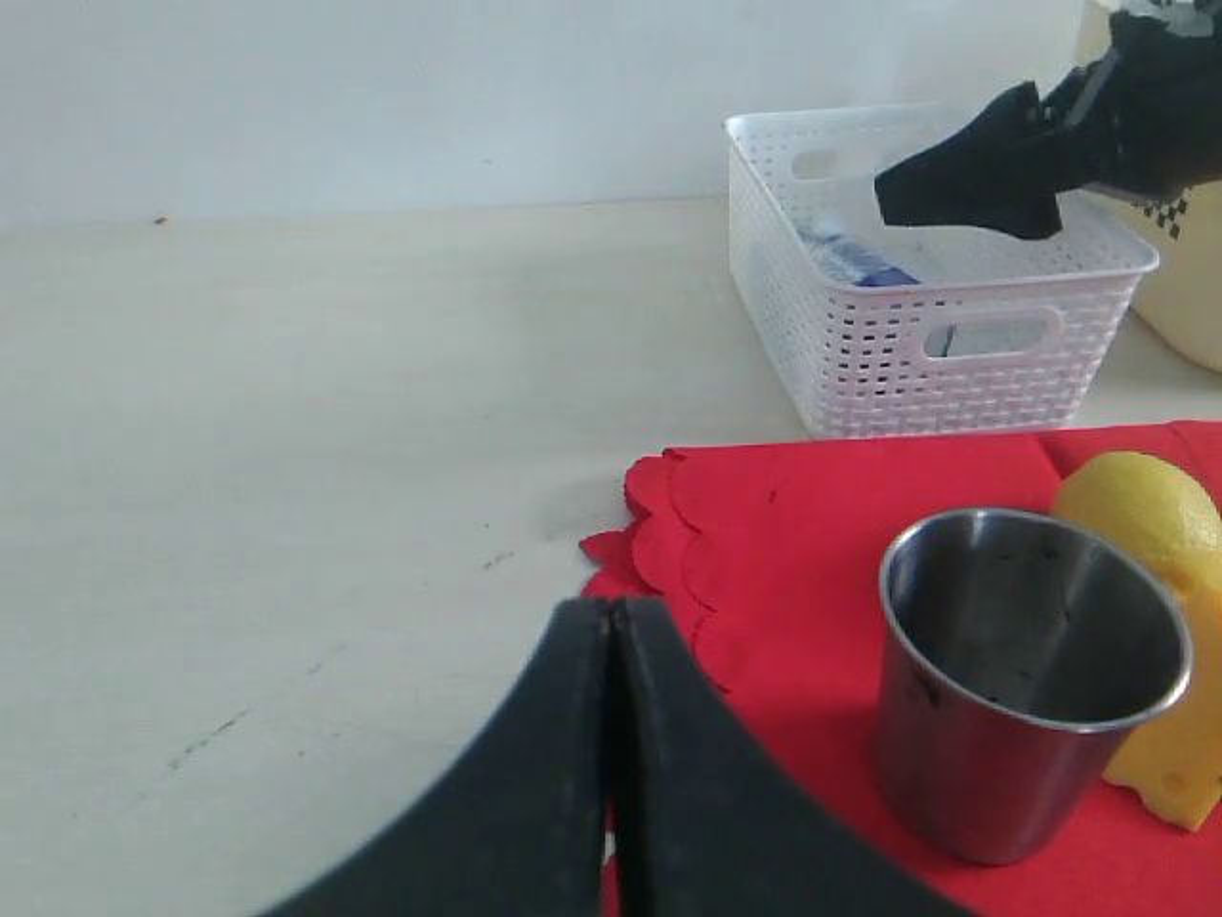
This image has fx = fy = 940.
Is the cup at (x=1037, y=644) less or more of a hazard to an arm working on the left side of the view than to one on the right?

less

After a vertical flip (top swapped with bottom), which half of the image would the cup at (x=1037, y=644) be in, right or left?

right

If the right half of the photo were blacked out, could you still see the cheese at (x=1169, y=759)?

no

